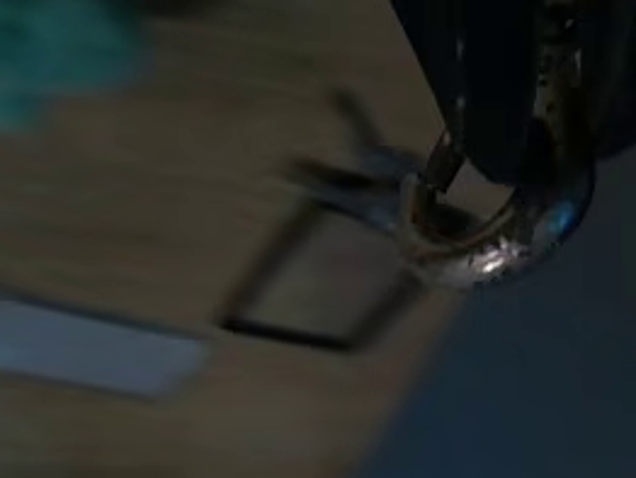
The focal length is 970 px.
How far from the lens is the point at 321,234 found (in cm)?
35.5

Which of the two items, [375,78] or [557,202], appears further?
[375,78]

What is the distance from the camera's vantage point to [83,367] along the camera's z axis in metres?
0.435

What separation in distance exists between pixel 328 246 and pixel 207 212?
0.047 metres

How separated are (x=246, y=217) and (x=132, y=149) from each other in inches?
1.97

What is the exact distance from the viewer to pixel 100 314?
1.302 ft

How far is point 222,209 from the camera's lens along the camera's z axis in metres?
0.341

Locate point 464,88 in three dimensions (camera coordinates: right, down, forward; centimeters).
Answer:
(1.3, -1.3, 8.3)

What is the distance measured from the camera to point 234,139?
310 mm

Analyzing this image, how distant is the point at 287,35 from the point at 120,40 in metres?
0.057

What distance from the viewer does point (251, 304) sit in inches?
15.55

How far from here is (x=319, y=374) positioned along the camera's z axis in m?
0.454

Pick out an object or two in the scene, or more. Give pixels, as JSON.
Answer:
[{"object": "key ring", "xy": [491, 229]}]

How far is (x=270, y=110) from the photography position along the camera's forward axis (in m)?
0.299

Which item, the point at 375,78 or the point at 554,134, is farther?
the point at 375,78

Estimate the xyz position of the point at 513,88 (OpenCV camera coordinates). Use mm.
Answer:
(17, -13, 83)

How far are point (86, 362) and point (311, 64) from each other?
8.12 inches
